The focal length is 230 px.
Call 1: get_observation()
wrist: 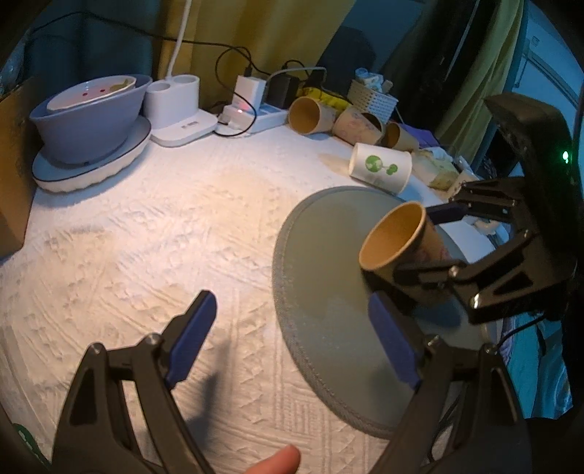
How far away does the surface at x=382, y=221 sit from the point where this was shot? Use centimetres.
It's 20.4 centimetres away.
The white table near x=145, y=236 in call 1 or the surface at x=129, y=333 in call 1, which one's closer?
That's the surface at x=129, y=333 in call 1.
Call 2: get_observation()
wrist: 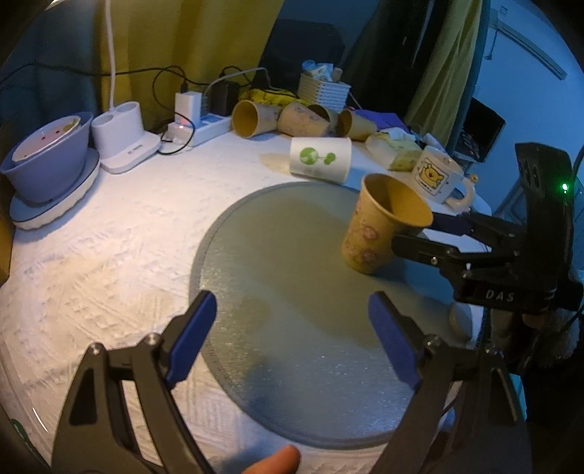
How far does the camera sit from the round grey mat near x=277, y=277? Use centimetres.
Depth: 19.5 centimetres.
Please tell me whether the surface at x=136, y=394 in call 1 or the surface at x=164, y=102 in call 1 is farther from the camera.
The surface at x=164, y=102 in call 1.
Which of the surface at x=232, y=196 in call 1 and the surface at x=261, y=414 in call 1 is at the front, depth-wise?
The surface at x=261, y=414 in call 1 is in front.
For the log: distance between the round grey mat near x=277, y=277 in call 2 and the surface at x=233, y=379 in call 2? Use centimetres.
Looks like 9.6 centimetres.
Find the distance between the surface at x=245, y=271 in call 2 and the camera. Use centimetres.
Its depth is about 19.2 centimetres.
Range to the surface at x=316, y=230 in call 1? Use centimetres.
About 21.8 centimetres from the camera.
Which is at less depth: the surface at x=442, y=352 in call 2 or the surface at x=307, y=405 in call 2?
That's the surface at x=442, y=352 in call 2.
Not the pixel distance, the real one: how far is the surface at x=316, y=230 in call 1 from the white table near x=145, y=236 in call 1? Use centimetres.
About 15.7 centimetres.
